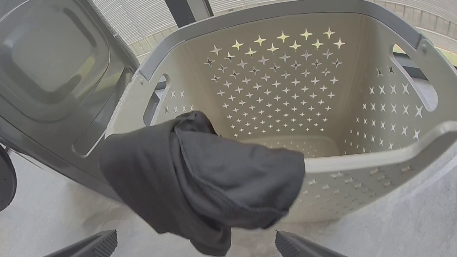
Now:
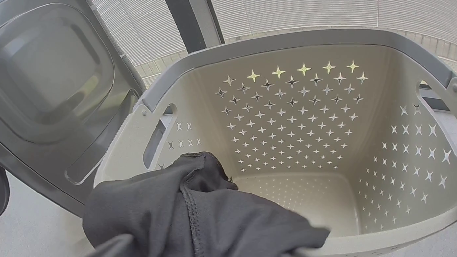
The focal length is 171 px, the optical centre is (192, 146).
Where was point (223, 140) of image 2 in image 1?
[214, 107]
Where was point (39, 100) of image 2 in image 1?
[43, 82]
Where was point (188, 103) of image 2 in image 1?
[180, 73]
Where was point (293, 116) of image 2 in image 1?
[277, 81]
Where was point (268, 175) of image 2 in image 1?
[259, 139]
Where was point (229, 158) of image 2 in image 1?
[222, 124]
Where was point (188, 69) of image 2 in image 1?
[178, 42]
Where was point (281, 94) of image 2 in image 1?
[264, 60]
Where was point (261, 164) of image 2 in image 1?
[252, 129]
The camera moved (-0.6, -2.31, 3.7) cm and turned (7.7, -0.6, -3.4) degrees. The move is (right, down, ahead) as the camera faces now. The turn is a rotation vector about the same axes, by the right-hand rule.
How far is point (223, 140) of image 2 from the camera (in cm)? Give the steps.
In image 1: (214, 107)
Lens distortion: small
Corrected for the turn = (214, 107) rotated by (-7.7, 0.6, 3.4) degrees = (217, 132)
Disparity in y = 132 - 140 = -8 px, too small to triangulate
Depth by eye ~ 37.3 cm
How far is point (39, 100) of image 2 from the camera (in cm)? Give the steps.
In image 1: (43, 82)
Lens distortion: too large to triangulate
Depth by eye ~ 25.0 cm
